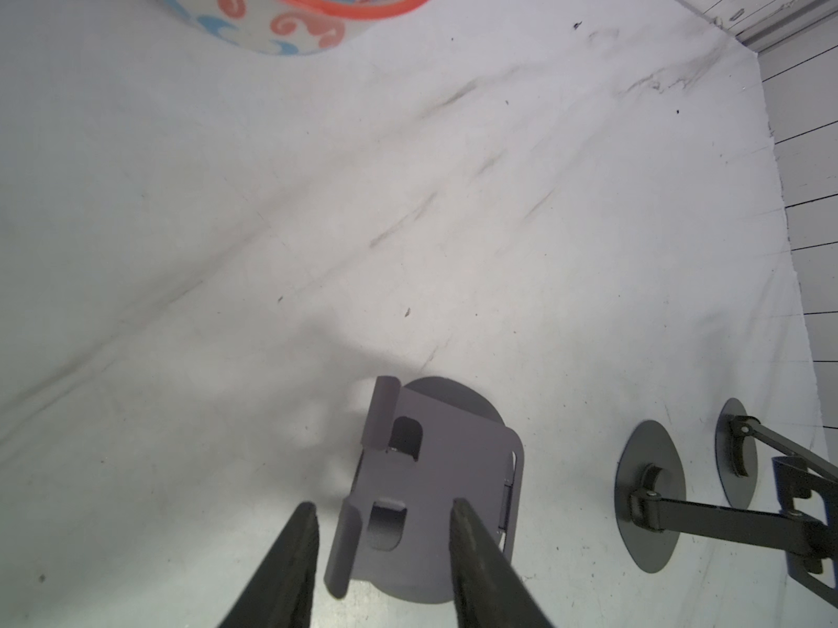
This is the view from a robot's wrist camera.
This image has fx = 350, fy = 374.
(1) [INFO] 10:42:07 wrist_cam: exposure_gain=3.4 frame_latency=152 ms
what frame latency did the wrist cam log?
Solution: The logged frame latency was 152 ms.
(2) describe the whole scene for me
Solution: The camera looks at a white surface with grey marble-style veins and a few small dark specks. A dark grey stand with a round base and two upturned lips sits between the gripper fingers, and more dark metal stand parts with round bases are at the lower right. A swirl-patterned container is cut off at the top, and white panelling with dark seams runs along the right side.
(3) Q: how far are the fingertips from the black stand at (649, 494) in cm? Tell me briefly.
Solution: Looks like 21.0 cm.
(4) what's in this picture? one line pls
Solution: A wrist-camera view of dark grey folding stands on a white marble-look surface, with two gripper fingers at the bottom edge and part of a patterned bowl-like object at the top.
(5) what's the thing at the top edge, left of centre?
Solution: It's part of a rounded, bowl-like container with an orange-red rim and a red and blue swirl pattern.
